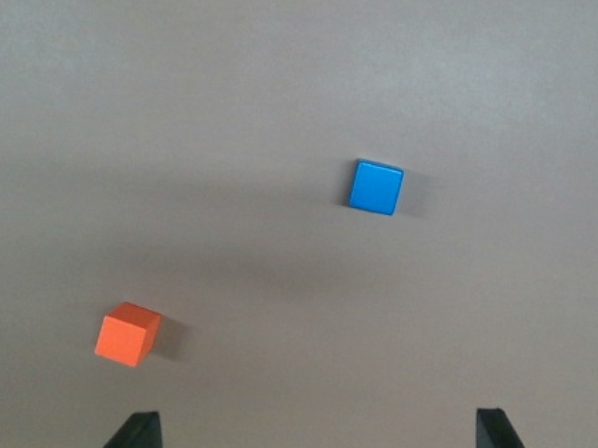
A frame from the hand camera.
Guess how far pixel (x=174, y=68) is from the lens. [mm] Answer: Estimated at 613mm.
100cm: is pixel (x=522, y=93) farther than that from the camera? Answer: Nope
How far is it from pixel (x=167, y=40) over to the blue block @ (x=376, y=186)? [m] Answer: The distance is about 0.284m.
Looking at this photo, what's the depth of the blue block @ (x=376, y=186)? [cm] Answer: About 56.5cm from the camera.
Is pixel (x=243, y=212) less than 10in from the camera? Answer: Nope
